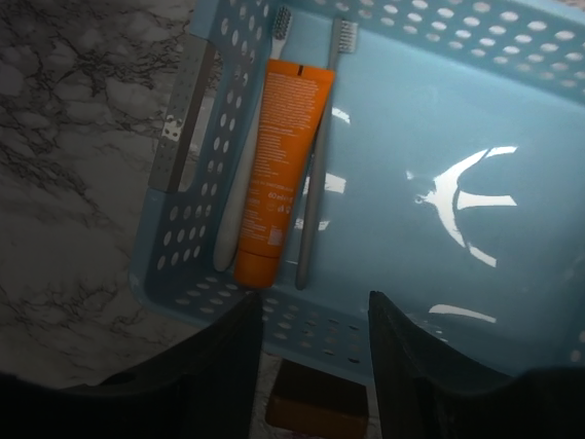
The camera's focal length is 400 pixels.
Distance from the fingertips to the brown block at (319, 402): 108 millimeters.
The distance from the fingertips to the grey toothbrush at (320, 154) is 149 millimeters.
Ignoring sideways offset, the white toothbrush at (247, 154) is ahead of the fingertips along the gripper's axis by 148 millimeters.
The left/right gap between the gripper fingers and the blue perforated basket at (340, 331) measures 12 millimeters right.
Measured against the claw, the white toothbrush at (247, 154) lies left.
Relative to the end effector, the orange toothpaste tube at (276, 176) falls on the left.
